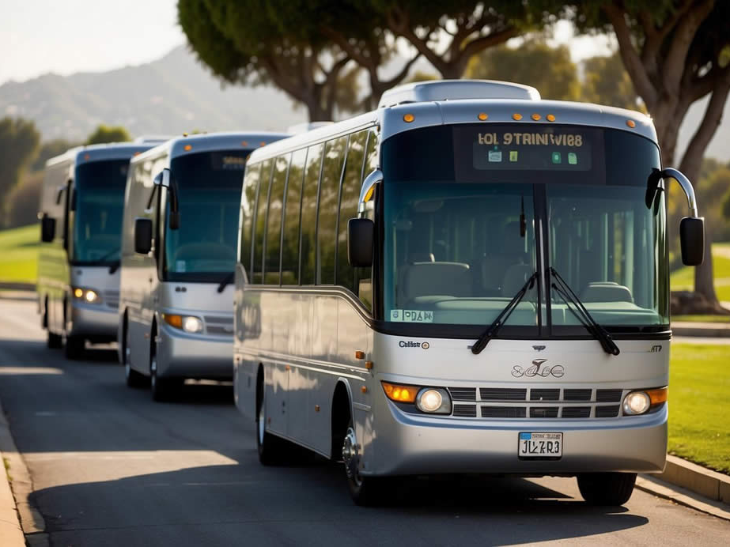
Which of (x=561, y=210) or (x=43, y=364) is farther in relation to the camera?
(x=43, y=364)

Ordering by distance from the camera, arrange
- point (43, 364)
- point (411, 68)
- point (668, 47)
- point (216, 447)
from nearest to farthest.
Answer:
point (216, 447) → point (43, 364) → point (668, 47) → point (411, 68)

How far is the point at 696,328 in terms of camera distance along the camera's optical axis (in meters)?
34.4

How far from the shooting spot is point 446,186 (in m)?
10.6

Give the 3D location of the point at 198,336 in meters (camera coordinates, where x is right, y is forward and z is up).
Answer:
(-2.18, 19.78, -0.82)

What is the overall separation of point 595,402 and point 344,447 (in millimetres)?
2066

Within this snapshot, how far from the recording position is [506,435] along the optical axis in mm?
10233

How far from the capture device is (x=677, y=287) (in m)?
69.5

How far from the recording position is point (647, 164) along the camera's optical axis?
430 inches

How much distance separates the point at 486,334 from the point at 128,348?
45.4 feet

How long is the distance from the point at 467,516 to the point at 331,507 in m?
1.13

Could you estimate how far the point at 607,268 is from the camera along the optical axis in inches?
418

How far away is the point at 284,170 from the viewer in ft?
46.6

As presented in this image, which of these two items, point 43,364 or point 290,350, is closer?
point 290,350

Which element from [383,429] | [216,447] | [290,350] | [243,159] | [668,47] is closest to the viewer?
[383,429]

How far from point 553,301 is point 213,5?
40693 millimetres

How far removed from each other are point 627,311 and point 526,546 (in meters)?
1.96

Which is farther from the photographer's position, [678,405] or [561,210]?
[678,405]

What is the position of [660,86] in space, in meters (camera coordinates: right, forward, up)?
(7.47, 38.33, 4.74)

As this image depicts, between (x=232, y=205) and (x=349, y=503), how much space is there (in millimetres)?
9066

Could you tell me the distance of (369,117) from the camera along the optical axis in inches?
446

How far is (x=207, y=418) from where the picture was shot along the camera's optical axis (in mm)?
18770

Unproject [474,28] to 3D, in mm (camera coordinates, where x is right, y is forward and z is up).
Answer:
(3160, 43770, 7110)
